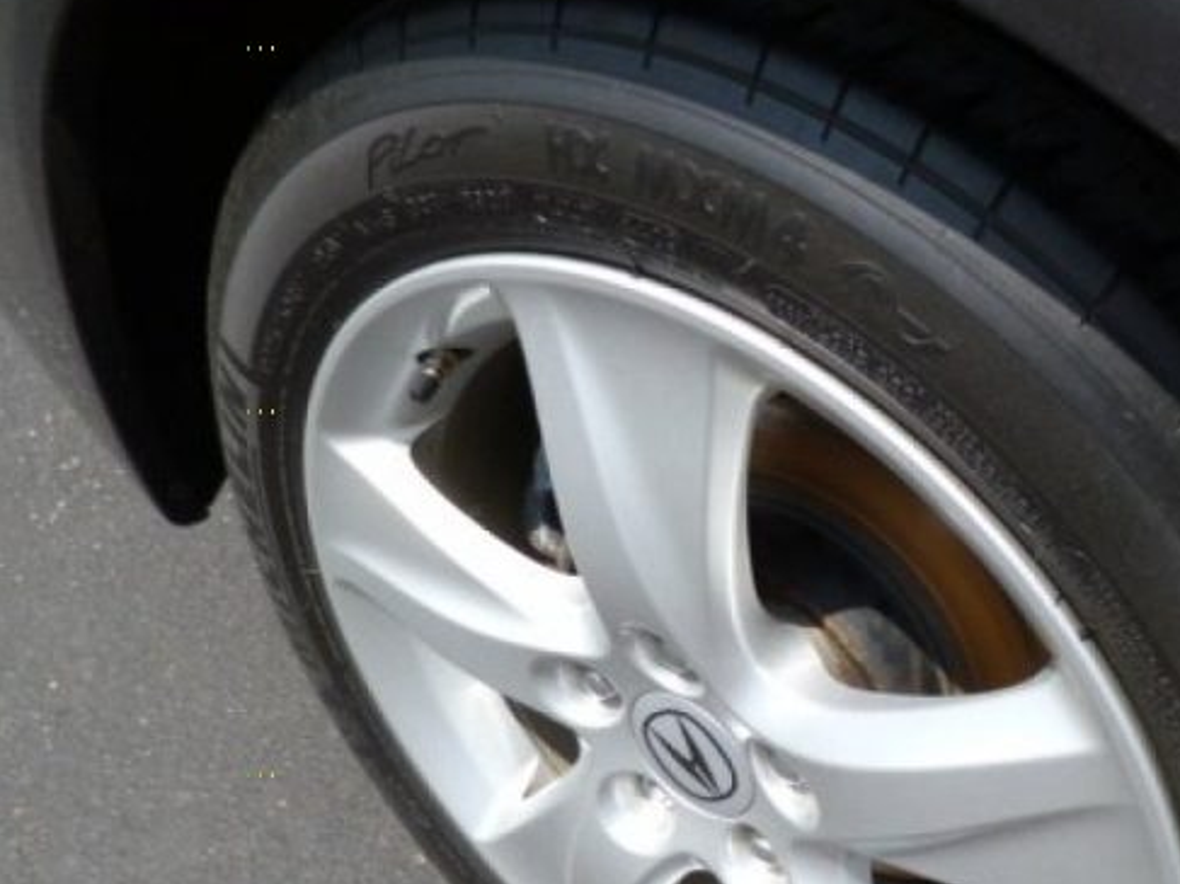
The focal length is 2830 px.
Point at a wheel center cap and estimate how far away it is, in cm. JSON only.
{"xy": [694, 754], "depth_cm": 125.2}
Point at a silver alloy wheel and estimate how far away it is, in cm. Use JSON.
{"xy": [735, 720], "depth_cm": 121.1}
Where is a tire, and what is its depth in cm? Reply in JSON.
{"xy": [1055, 454], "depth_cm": 102.7}
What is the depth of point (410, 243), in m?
1.162
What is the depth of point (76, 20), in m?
1.190
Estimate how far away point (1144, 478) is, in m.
1.017
